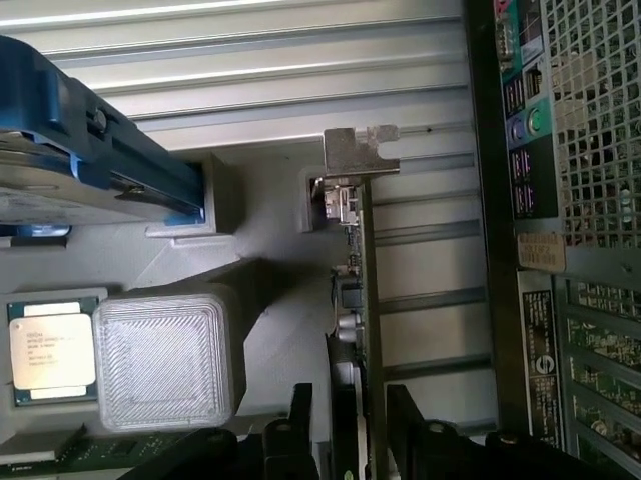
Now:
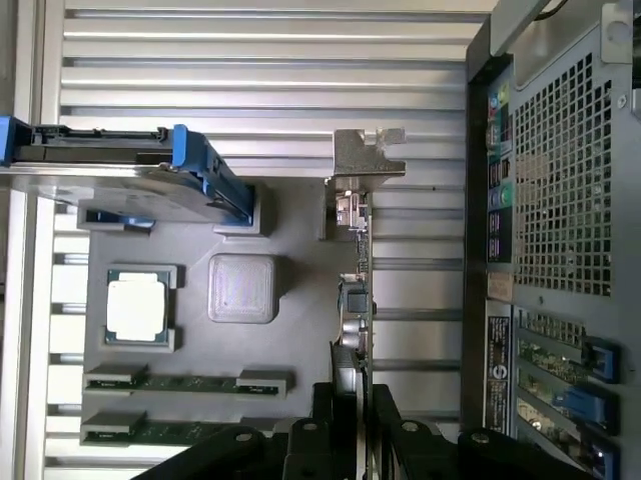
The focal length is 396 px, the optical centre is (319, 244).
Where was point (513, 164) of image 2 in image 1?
[546, 73]
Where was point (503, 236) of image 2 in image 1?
[536, 181]
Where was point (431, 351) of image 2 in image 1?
[450, 345]
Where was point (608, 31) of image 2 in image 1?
out of view
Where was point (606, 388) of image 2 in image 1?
out of view
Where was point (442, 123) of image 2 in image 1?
[431, 38]
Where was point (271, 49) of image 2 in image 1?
out of view
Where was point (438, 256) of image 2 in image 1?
[445, 220]
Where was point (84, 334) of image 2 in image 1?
out of view
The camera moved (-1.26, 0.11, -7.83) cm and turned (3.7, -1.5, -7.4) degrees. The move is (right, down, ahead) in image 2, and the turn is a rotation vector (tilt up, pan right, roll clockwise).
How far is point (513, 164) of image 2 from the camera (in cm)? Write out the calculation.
In image 1: (546, 73)
Lens distortion: small
Corrected for the turn = (546, 73) rotated by (-3.7, 1.5, 7.4) degrees = (573, 131)
Shift in x = 573 - 513 = 60 px
Pixels from centre = 573 - 319 = 254 px
Depth = (focal length × move right - pixels from centre × move ahead) / shift = (396 × (-1.26) - 254 × (-7.83)) / 60 = (-498.96 - (-1988.82)) / 60 = 1489.86 / 60 = 24.8 cm
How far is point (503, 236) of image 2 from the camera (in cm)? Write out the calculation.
In image 1: (536, 181)
Lens distortion: small
Corrected for the turn = (536, 181) rotated by (-3.7, 1.5, 7.4) degrees = (553, 235)
Shift in x = 553 - 503 = 50 px
Pixels from centre = 553 - 319 = 234 px
Depth = (focal length × move right - pixels from centre × move ahead) / shift = (396 × (-1.26) - 234 × (-7.83)) / 50 = (-498.96 - (-1832.22)) / 50 = 1333.26 / 50 = 26.7 cm
